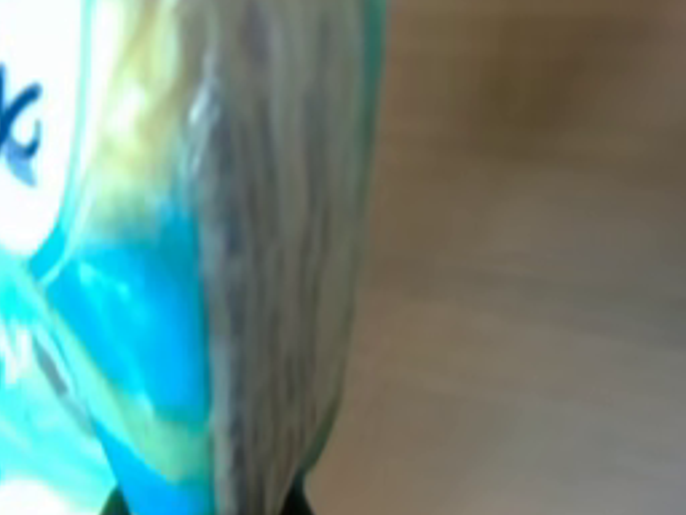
Find the distance between the spot at pixel (154, 148) and the camera. Report lengths in inches. Reply in plain English.

The estimated depth of the spot at pixel (154, 148) from the camera is 2.4 inches.

What's the camera's distance to the spot at pixel (154, 30)? Report lengths in inches. Reply in plain English.

From the viewpoint of this photo, the spot at pixel (154, 30) is 2.3 inches away.

From the camera, how far is the spot at pixel (550, 505)? Report lengths in inches. Reply in plain English.

The camera sees the spot at pixel (550, 505) at a depth of 9.7 inches.

Give me the range from the camera to the spot at pixel (489, 261). Report lengths in inches. Reply in plain English.

Along the camera's viewing axis, the spot at pixel (489, 261) is 9.1 inches out.

How far is the spot at pixel (609, 510) from where the picture was taken? Report lengths in inches. Reply in plain English.

In this image, the depth of the spot at pixel (609, 510) is roughly 9.4 inches.

